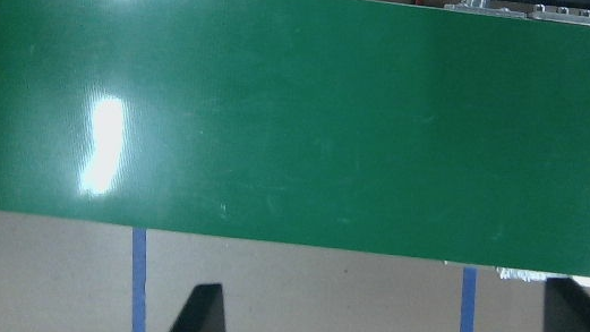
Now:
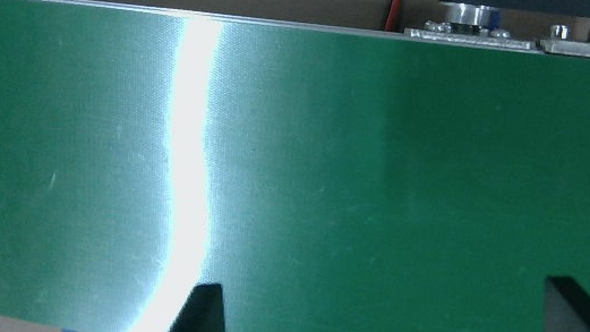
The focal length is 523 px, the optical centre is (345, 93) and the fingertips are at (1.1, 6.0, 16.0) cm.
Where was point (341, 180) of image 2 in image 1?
[396, 104]
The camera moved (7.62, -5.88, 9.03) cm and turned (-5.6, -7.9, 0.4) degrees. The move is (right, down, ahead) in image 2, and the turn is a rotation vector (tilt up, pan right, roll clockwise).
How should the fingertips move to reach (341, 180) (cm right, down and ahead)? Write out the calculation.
Match in image 1: (396, 104)
Lens distortion: small
Without the rotation = (396, 104) rotated by (5.6, 7.9, -0.4) degrees = (470, 52)
Disparity in x = 470 - 341 = 129 px
Pixels from centre = 470 - 345 = 125 px
Depth = (focal length * move right - pixels from centre * move ahead) / disparity = (523 * 7.62 - 125 * 9.03) / 129 = (3985.26 - 1128.75) / 129 = 2856.51 / 129 = 22.1 cm
Right of the camera = (x - centre x) * depth / focal length = (341 - 345) * 22.1 / 523 = -0.2 cm
Down from the camera = (y - centre y) * depth / focal length = (180 - 93) * 22.1 / 523 = 3.7 cm
From the fingertips = (right, down, depth) - fingertips = (-0.2, 3.7, 22.1) - (1.1, 6.0, 16.0) = (-1.3, -2.3, 6.1) cm
Between the fingers? no
